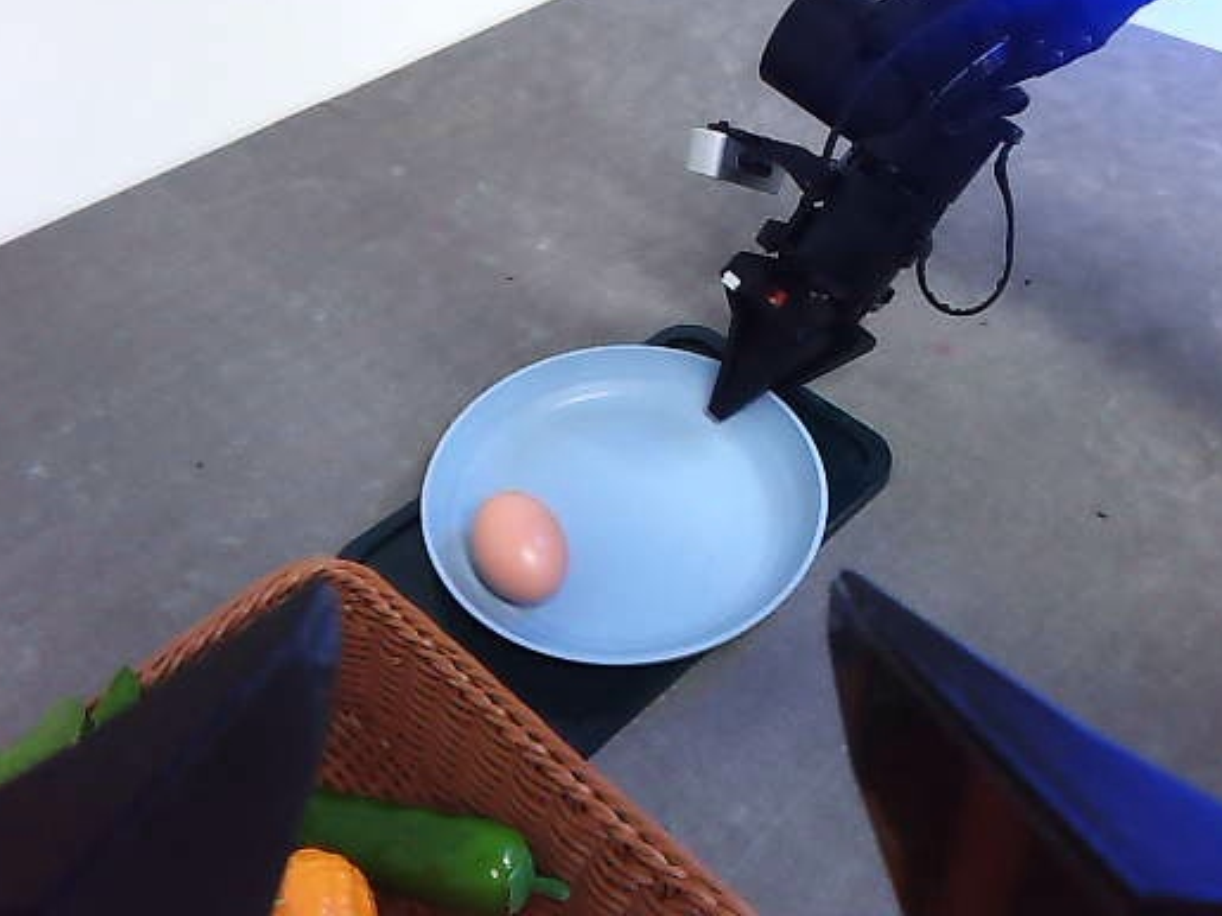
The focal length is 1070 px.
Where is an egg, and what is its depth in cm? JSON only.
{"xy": [518, 546], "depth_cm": 50.4}
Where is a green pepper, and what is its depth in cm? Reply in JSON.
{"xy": [416, 853], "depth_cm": 39.7}
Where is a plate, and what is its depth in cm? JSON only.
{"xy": [689, 492], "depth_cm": 57.0}
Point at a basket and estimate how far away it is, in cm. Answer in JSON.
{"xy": [430, 705], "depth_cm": 44.2}
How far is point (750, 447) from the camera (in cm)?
58.7
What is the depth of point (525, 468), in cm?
58.5
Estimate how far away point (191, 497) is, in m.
0.588
